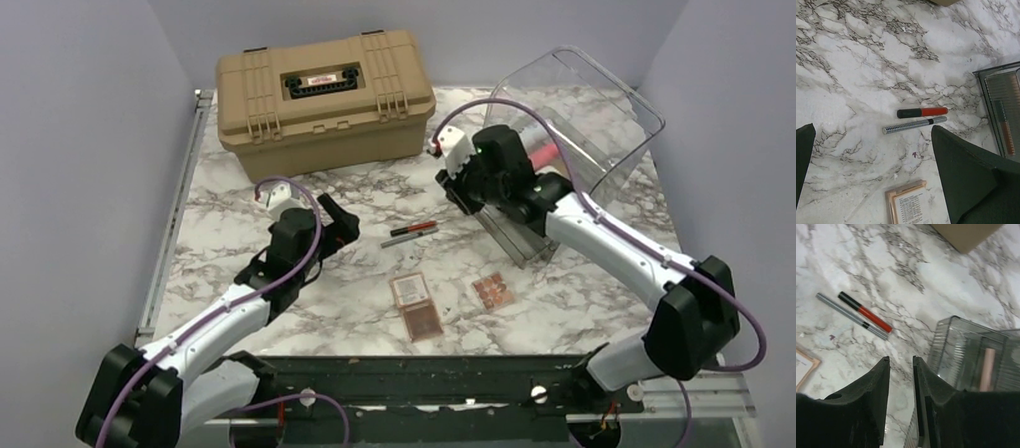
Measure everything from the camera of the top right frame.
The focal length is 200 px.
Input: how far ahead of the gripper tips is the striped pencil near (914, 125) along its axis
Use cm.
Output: 8.8 cm
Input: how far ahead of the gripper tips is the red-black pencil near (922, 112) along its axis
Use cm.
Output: 10.5 cm
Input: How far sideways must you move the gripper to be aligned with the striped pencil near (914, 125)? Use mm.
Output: right by 57 mm
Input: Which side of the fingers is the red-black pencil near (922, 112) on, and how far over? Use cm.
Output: right by 7.0 cm
